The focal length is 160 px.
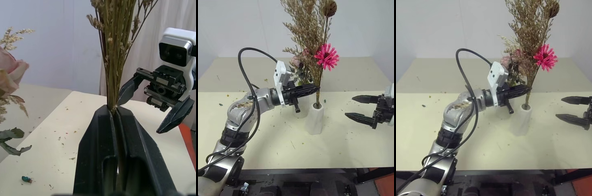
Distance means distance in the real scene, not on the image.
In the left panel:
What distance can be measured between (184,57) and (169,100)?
0.065m

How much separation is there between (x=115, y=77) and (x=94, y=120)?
0.083 feet

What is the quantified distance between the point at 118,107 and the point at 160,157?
0.035 metres

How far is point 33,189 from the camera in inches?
10.92

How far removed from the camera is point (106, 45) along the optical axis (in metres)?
0.082

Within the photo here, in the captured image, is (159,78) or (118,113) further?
(159,78)

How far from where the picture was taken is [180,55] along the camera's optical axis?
0.212 metres

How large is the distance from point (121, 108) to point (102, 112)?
0.035 feet

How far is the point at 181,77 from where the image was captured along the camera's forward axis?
23.3 cm

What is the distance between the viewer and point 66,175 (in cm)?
31.2

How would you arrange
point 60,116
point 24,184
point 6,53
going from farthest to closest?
point 60,116 → point 24,184 → point 6,53

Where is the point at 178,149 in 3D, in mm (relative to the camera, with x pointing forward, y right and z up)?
(402, 200, -128)

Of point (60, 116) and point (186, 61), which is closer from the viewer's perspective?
point (186, 61)

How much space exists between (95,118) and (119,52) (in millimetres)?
36

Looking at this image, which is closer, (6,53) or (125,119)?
(125,119)

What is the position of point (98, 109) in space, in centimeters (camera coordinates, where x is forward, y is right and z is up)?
(9.2, 0.0, -0.7)

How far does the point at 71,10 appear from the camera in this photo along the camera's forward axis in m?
0.910

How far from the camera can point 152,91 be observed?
0.260 metres

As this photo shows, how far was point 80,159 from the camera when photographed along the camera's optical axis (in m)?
0.064

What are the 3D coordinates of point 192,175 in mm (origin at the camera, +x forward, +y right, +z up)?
(333, 195, -160)

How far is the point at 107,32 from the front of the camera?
0.259 ft

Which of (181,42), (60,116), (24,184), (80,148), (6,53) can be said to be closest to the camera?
(80,148)

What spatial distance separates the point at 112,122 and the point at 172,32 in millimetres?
187
